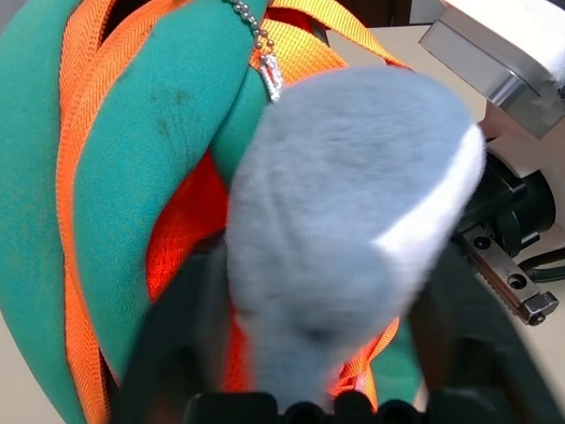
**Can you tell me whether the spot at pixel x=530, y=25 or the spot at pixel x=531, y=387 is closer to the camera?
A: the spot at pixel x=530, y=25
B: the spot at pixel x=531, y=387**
B: the spot at pixel x=531, y=387

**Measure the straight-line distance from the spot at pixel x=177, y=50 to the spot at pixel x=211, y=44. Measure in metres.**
0.010 metres

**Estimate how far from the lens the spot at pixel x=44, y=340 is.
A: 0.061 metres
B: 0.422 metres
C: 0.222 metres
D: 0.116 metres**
D: 0.116 metres

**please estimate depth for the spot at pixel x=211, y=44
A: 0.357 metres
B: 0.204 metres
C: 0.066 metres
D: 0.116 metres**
D: 0.116 metres

